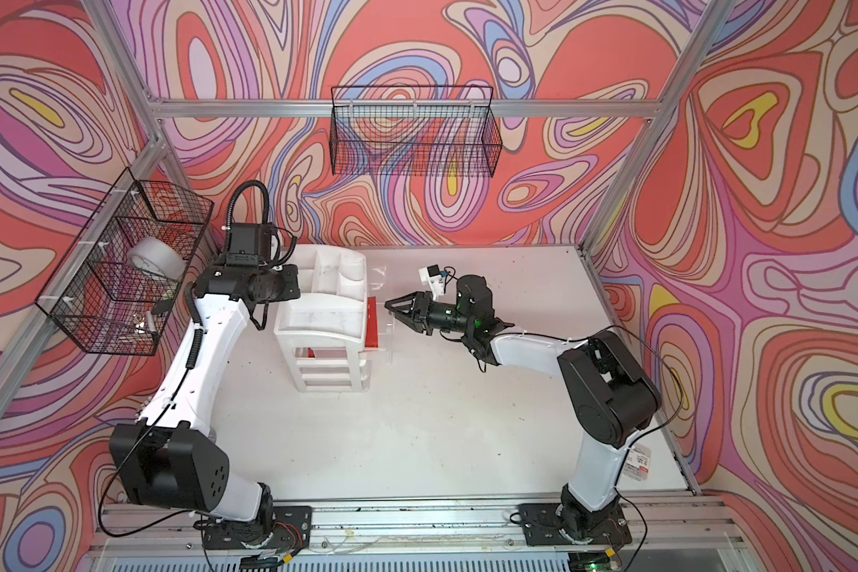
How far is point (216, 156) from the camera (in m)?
1.02
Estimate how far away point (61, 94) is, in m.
0.68
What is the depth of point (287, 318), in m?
0.82
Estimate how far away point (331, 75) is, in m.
0.88
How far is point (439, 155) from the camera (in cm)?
104.0
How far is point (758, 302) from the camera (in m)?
0.69
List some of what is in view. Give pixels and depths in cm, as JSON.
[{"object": "white tape roll", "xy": [154, 256], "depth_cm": 74.9}]
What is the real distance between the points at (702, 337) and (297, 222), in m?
1.05
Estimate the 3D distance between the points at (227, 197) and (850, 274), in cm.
127.4
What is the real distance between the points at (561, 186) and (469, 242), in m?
0.30
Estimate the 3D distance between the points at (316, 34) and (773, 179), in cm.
89.5
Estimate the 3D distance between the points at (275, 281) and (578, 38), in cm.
80.1
